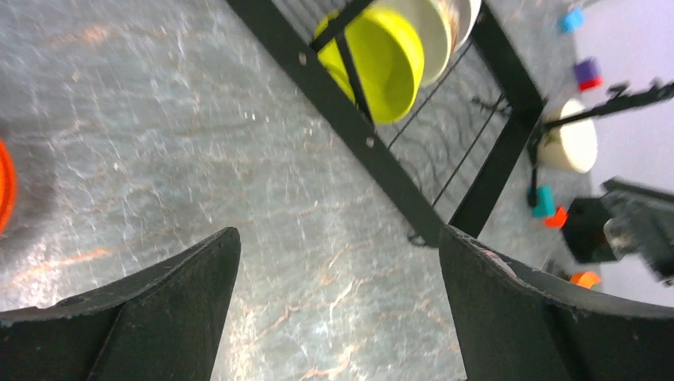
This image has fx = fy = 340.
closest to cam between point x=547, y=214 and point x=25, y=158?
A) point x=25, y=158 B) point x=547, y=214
A)

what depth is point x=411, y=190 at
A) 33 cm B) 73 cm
A)

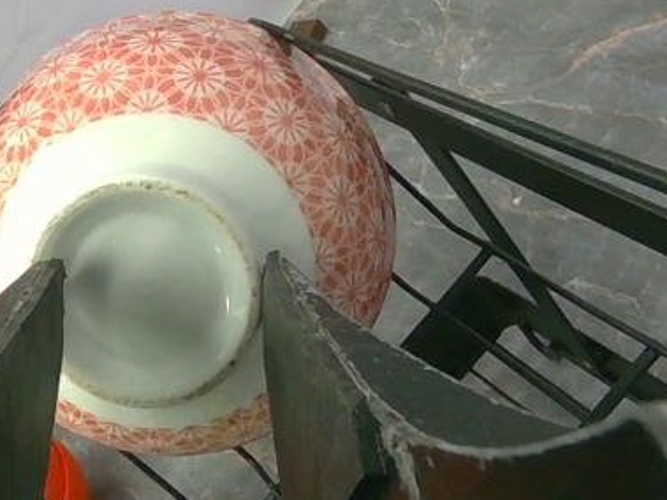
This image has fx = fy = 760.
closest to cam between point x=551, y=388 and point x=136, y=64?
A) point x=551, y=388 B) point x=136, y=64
B)

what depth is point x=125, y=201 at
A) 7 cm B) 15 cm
B)

